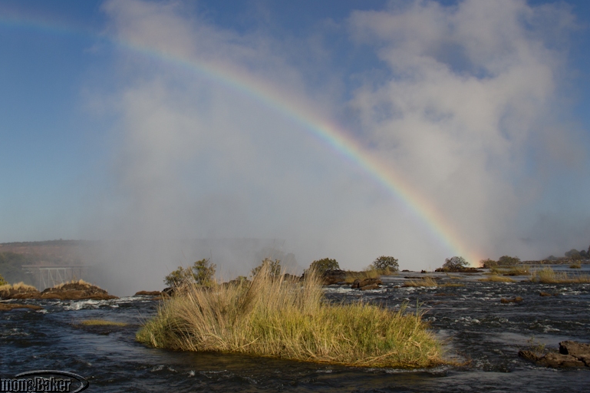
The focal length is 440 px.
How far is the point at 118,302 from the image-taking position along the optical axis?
23.3 m

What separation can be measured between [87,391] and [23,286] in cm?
2784

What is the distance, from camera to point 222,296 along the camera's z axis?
10743 mm

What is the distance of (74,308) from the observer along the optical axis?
68.8 feet

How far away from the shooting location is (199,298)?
10829mm

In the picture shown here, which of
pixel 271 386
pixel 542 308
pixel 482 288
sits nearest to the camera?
pixel 271 386

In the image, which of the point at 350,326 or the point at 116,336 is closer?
the point at 350,326

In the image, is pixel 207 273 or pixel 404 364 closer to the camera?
pixel 404 364

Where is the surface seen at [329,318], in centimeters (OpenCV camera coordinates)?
(75, 267, 966)

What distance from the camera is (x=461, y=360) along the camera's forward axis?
29.2ft

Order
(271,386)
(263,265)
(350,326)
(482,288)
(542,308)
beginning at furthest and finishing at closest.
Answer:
1. (482,288)
2. (542,308)
3. (263,265)
4. (350,326)
5. (271,386)

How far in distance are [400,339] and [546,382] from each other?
8.33 ft

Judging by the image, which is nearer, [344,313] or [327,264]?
[344,313]

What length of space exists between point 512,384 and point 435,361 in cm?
154

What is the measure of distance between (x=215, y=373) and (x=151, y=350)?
10.9ft

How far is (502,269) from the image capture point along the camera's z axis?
55071 mm

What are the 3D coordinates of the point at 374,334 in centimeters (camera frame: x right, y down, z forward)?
(159, 277, 891)

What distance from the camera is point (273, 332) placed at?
9.75 m

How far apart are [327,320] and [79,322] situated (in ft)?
36.0

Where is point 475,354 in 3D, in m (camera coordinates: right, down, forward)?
(3.88, 3.40, 9.55)

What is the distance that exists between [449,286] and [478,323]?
15.7 metres

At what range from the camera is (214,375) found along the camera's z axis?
315 inches

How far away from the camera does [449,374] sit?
7873mm
